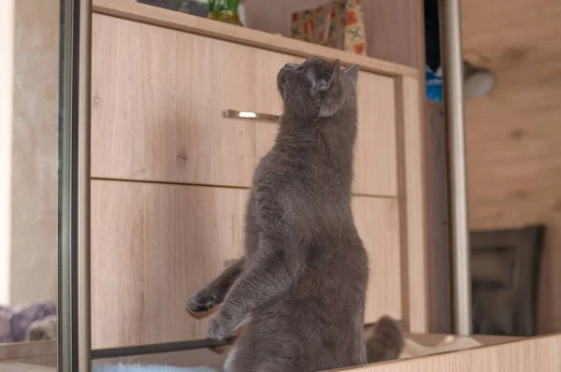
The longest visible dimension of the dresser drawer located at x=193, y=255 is 49 centimeters.
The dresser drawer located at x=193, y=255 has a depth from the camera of 173 centimeters.
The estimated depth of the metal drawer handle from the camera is 178 centimeters.
